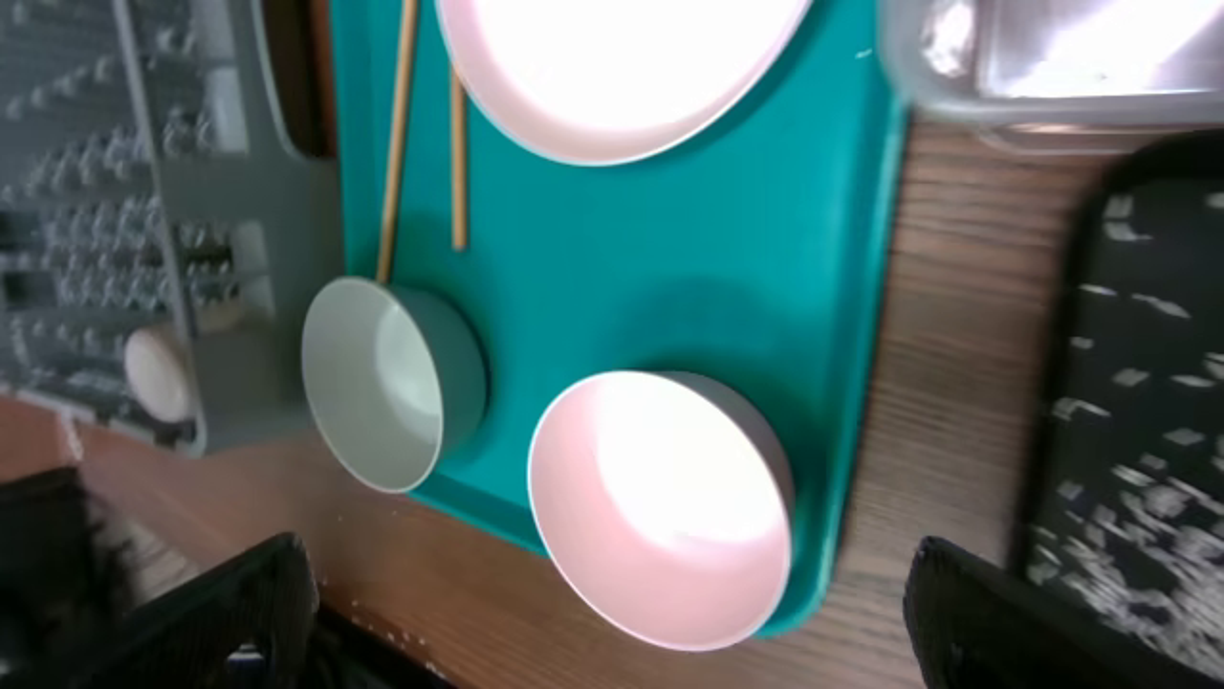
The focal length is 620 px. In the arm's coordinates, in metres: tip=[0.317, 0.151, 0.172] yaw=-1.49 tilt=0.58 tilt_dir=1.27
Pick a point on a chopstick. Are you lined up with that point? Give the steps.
Chopstick: pixel (396, 144)
Going straight down, the gripper lands at: (845, 347)
Error right in the picture ≈ -0.250 m
Error up in the picture ≈ 0.085 m
Picture right, in the arm's axes = (cos(yaw), sin(yaw)) = (cos(-1.49), sin(-1.49)) = (0.081, -0.997)
Picture up, in the arm's axes = (-sin(yaw), cos(yaw)) = (0.997, 0.081)
Move = error right × picture right + error up × picture up = -0.250 × (0.081, -0.997) + 0.085 × (0.997, 0.081) = (0.064, 0.256) m
Target = tip + move = (0.317, 0.151) + (0.064, 0.256) = (0.381, 0.407) m
Distance to move = √(0.064² + 0.256²) = 0.264 m
Lined up (within 0.02 m)? 0.264 ≥ 0.02, so no
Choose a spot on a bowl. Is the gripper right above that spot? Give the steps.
Bowl: pixel (393, 364)
Going straight down, the gripper lands at: (845, 347)
Error right in the picture ≈ -0.269 m
Error up in the picture ≈ -0.046 m
Picture right, in the arm's axes = (cos(yaw), sin(yaw)) = (cos(-1.49), sin(-1.49)) = (0.081, -0.997)
Picture up, in the arm's axes = (-sin(yaw), cos(yaw)) = (0.997, 0.081)
Move = error right × picture right + error up × picture up = -0.269 × (0.081, -0.997) + (-0.046) × (0.997, 0.081) = (-0.068, 0.264) m
Target = tip + move = (0.317, 0.151) + (-0.068, 0.264) = (0.249, 0.415) m
Distance to move = √((-0.068)² + 0.264²) = 0.273 m
Lined up (within 0.02 m)? 0.273 ≥ 0.02, so no
